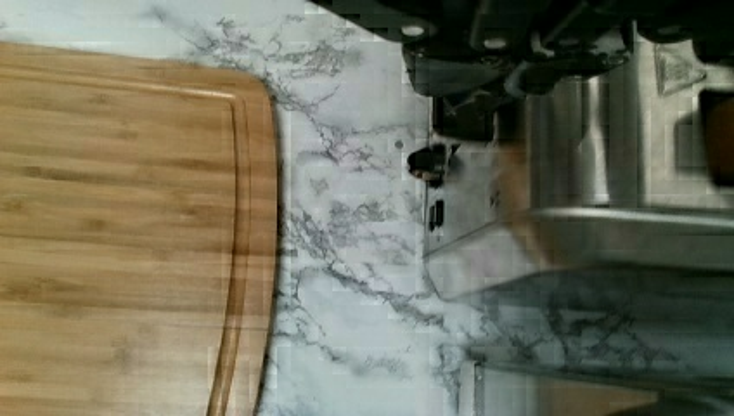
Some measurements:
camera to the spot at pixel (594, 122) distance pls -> around 20.0 centimetres
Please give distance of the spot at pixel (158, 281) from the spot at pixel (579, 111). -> around 24.8 centimetres
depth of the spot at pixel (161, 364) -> around 30.7 centimetres
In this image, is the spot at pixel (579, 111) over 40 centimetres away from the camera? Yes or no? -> no
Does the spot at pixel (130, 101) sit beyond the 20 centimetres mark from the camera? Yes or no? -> yes
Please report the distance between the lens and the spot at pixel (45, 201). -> around 31.7 centimetres
